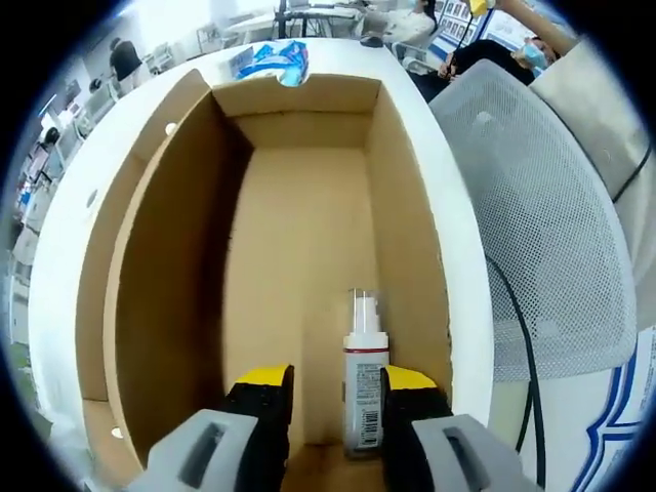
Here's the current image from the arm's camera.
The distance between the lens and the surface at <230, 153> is 6.9 inches.
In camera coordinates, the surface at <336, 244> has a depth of 7.0 inches.
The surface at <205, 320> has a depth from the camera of 5.8 inches.
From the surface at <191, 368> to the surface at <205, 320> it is 1.6 inches.
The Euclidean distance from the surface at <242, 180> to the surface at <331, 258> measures 4.8 inches.
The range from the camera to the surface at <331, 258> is 6.9 inches.
